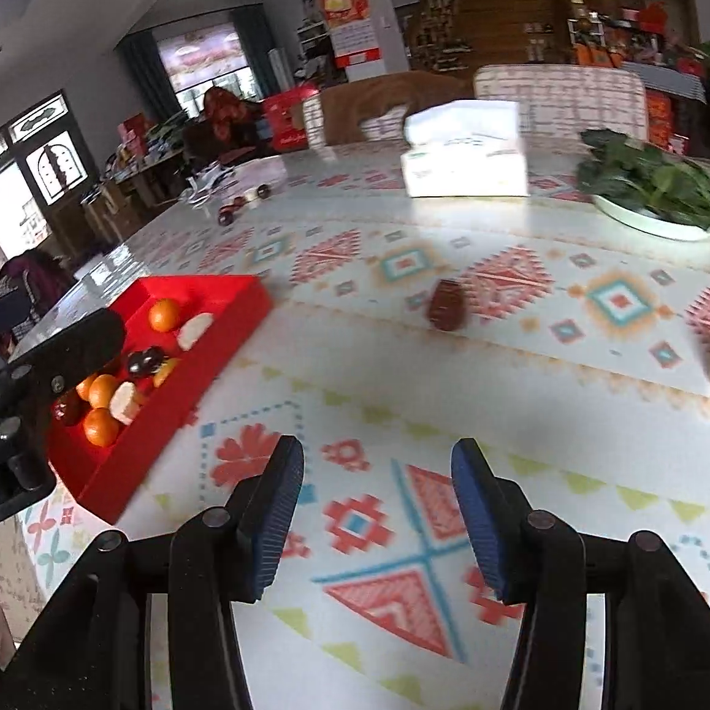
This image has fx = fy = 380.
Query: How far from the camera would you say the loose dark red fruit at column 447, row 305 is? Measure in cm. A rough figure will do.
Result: 23 cm
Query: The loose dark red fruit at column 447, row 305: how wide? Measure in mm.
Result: 25 mm
